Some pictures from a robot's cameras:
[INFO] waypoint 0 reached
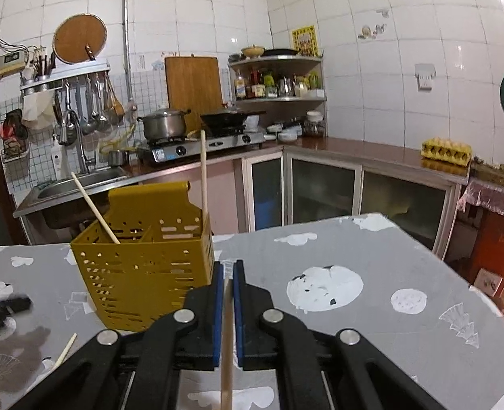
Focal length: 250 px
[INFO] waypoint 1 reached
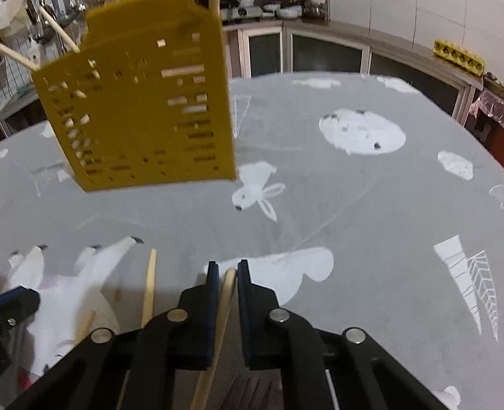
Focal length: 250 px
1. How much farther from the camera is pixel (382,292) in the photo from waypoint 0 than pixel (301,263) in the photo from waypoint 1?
152 millimeters
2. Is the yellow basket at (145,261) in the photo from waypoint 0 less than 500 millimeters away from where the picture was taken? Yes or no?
yes
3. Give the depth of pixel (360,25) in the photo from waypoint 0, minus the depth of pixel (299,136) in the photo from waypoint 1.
1070 millimeters
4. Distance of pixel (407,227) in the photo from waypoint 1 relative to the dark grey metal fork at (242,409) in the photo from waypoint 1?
167 millimeters
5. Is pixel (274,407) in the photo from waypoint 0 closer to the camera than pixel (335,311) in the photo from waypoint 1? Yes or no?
no
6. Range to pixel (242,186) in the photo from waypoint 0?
1444 millimeters
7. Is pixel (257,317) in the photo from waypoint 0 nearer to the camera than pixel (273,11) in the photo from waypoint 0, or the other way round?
pixel (257,317) in the photo from waypoint 0
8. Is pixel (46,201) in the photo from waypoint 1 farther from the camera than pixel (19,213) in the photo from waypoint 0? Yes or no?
no
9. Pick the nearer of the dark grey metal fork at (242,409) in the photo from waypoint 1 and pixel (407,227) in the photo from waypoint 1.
the dark grey metal fork at (242,409) in the photo from waypoint 1
